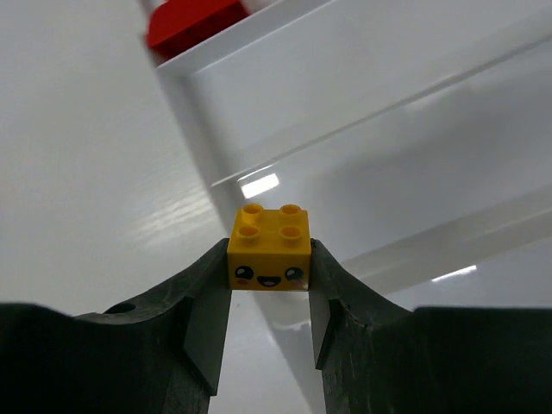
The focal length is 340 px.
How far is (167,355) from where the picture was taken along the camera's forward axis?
0.065 m

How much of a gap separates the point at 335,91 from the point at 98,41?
17.7cm

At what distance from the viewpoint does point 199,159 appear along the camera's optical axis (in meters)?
0.215

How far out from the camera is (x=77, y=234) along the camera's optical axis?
0.893 ft

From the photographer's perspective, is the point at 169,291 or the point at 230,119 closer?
the point at 169,291

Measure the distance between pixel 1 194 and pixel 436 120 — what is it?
1.120 ft

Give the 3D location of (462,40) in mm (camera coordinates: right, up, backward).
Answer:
(111, 102, -208)

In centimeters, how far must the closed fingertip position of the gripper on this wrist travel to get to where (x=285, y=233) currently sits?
1.7

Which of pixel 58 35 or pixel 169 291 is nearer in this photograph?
pixel 169 291

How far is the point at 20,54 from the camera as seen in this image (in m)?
0.257

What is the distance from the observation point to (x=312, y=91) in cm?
22.6

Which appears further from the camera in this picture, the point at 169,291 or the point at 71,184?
the point at 71,184

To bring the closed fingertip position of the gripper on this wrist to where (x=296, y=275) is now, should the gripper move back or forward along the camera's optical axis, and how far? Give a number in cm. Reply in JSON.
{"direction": "back", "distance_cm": 2.1}

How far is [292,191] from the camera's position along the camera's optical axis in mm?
237

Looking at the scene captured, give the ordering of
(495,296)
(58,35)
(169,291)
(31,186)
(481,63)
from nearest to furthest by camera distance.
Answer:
(169,291) < (481,63) < (495,296) < (58,35) < (31,186)

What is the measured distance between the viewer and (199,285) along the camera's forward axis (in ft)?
0.303

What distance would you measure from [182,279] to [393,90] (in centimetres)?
18.4

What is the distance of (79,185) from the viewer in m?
0.265

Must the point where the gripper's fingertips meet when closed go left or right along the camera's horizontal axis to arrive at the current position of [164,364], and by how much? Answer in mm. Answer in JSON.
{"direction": "left", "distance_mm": 17}

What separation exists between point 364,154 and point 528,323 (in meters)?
0.201

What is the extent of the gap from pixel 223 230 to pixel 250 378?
121 mm

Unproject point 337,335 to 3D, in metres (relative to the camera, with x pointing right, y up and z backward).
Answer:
(0.010, -0.025, -0.064)

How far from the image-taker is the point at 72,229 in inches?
10.71

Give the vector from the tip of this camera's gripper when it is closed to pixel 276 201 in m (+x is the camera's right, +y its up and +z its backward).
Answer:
(0.001, 0.021, -0.091)

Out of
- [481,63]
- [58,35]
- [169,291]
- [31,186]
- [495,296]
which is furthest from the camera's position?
[31,186]

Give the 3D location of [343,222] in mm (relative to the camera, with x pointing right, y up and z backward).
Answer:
(42, -13, -235)

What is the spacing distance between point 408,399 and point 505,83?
232 mm
